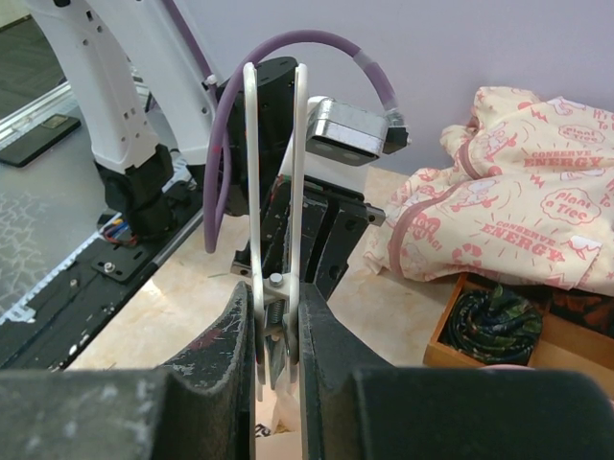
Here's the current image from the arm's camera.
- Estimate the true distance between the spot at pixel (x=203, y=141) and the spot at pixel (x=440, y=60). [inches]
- 14.6 in
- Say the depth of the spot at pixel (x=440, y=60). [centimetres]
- 56.6 cm
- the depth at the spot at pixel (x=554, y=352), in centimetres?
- 43.9 cm
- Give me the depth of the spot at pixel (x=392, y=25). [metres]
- 0.562 m
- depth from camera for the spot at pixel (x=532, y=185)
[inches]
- 16.2 in
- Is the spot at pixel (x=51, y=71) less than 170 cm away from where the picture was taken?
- Nope
